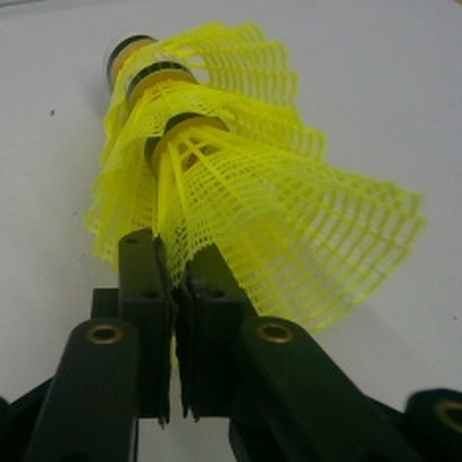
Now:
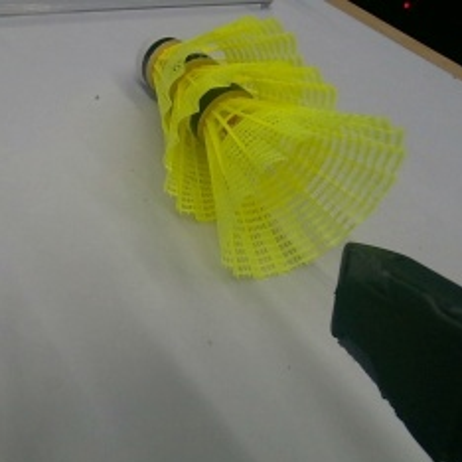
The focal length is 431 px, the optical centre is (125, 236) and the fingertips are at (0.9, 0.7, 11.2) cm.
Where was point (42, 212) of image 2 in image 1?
out of view
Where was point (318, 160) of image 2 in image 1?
[308, 214]
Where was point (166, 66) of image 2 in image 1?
[127, 76]
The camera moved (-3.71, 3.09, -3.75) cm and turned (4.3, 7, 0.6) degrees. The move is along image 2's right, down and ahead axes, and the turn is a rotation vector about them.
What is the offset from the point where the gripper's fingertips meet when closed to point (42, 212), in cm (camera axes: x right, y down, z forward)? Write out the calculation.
Match in image 1: out of view, so can't triangulate
Estimated depth ≈ 15.7 cm
Right of the camera = (x - centre x) * depth / focal length = (42 - 125) * 15.7 / 431 = -3.0 cm
Down from the camera = (y - centre y) * depth / focal length = (212 - 236) * 15.7 / 431 = -0.9 cm
Offset = (right, down, depth) - fingertips = (-3.0, -0.9, 15.7) - (0.9, 0.7, 11.2) = (-3.9, -1.6, 4.5) cm
Is that point where the fingertips would close? no
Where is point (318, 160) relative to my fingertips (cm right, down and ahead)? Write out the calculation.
Match in image 1: (308, 214)
Lens distortion: small
With the camera's turn undone = (308, 214) rotated by (-4.3, -7, -0.6) degrees = (248, 245)
Shift in y = 245 - 160 = 85 px
Pixels from centre = 245 - 236 = 9 px
Depth = (focal length * move down - pixels from centre * move ahead) / shift = (431 * 3.09 - 9 * (-3.75)) / 85 = (1331.79 - (-33.75)) / 85 = 1365.54 / 85 = 16.1 cm
Right of the camera = (x - centre x) * depth / focal length = (318 - 125) * 16.1 / 431 = 7.2 cm
Down from the camera = (y - centre y) * depth / focal length = (160 - 236) * 16.1 / 431 = -2.8 cm
Offset = (right, down, depth) - fingertips = (7.2, -2.8, 16.1) - (0.9, 0.7, 11.2) = (6.3, -3.5, 4.9) cm
Is that point where the fingertips would close? no
